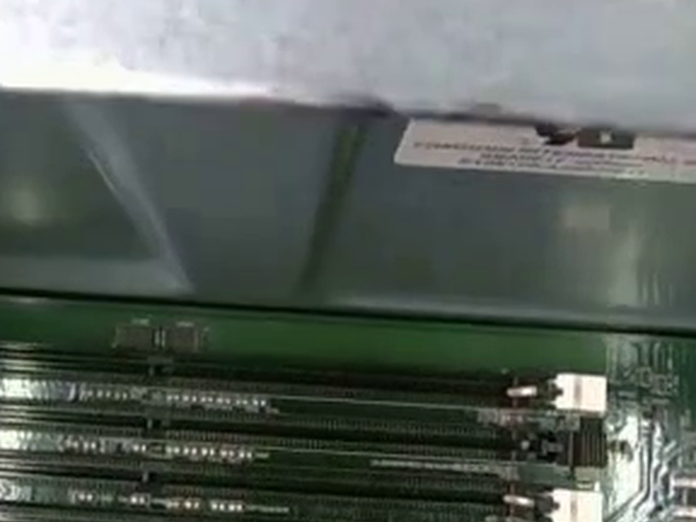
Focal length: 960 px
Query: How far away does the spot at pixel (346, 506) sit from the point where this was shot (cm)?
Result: about 18.4 centimeters
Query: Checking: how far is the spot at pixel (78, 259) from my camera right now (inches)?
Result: about 6.6 inches
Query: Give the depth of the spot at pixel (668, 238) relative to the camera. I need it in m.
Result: about 0.119 meters
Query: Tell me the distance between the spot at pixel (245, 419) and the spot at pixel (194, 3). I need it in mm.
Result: about 148 millimeters
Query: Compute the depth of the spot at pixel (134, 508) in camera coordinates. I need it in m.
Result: about 0.182 meters
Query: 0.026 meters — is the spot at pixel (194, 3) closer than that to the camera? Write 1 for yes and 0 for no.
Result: 0
